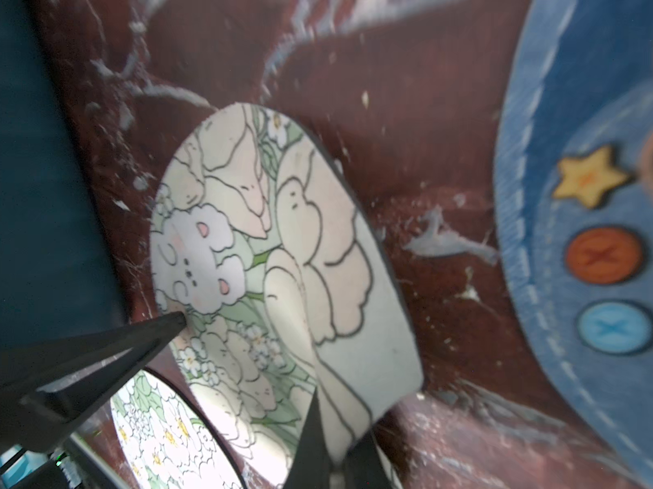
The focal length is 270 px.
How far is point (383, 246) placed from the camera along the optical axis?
91 millimetres

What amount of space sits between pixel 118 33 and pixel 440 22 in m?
0.147

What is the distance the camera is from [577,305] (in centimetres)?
6.8

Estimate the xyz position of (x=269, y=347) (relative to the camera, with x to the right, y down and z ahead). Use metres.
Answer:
(-0.026, 0.044, 0.127)

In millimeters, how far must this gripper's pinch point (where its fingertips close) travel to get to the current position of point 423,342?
35

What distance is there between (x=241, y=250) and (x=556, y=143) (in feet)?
0.361

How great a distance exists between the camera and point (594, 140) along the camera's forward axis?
0.193 ft

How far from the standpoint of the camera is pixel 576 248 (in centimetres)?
6.5

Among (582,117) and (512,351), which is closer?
(582,117)

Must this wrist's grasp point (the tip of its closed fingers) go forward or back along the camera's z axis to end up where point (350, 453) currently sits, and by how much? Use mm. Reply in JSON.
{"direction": "back", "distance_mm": 29}

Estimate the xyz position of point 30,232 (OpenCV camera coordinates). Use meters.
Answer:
(-0.150, -0.006, 0.144)

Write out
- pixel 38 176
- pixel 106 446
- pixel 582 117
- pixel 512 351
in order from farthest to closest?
pixel 106 446 > pixel 38 176 > pixel 512 351 > pixel 582 117

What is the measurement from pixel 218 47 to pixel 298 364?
121 mm

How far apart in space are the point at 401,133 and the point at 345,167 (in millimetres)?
20

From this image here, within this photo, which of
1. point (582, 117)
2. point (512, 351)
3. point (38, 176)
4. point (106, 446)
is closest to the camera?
point (582, 117)

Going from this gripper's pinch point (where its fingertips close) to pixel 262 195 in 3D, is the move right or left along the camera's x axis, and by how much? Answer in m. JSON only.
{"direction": "left", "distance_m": 0.027}

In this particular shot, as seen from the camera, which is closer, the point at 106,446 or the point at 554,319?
the point at 554,319

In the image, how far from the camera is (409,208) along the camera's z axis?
0.276ft

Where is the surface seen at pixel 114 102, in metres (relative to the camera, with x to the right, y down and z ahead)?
(-0.111, -0.069, 0.146)

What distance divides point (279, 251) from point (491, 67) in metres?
0.084

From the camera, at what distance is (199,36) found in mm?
107

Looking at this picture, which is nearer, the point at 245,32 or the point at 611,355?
the point at 611,355

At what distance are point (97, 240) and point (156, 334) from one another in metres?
0.076

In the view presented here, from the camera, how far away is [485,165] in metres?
0.072

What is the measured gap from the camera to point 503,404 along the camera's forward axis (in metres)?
0.085

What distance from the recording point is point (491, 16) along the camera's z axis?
63 mm

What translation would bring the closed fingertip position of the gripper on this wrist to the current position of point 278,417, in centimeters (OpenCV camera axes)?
(-2.7, 3.0, 4.2)
